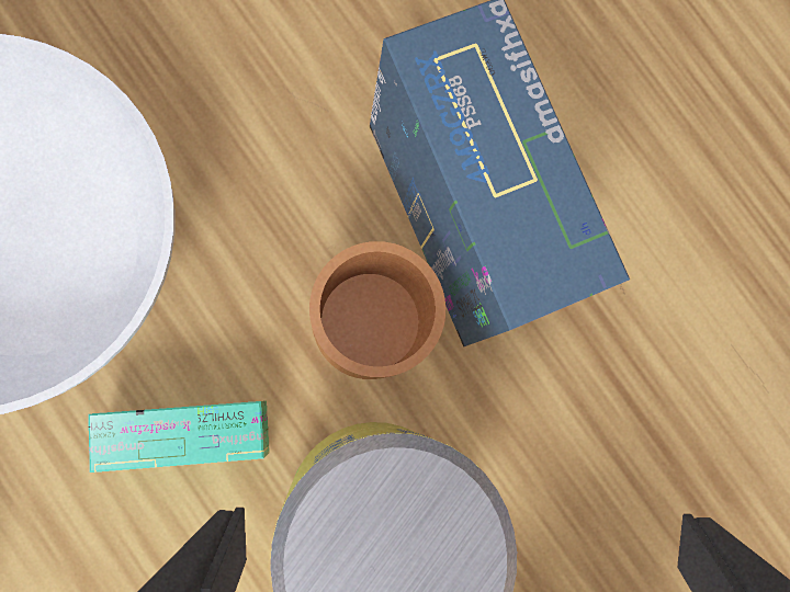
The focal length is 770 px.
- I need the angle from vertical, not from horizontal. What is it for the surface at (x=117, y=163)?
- 33°.
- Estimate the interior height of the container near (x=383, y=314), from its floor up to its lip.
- 52 millimetres.
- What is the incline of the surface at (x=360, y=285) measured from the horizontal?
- 0°.
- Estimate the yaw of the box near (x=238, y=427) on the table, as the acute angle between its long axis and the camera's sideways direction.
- 4°.
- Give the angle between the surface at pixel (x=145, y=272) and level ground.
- 59°.
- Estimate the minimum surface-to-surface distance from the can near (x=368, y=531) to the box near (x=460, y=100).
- 44 millimetres.
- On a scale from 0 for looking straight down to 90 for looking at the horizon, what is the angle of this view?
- 9°.
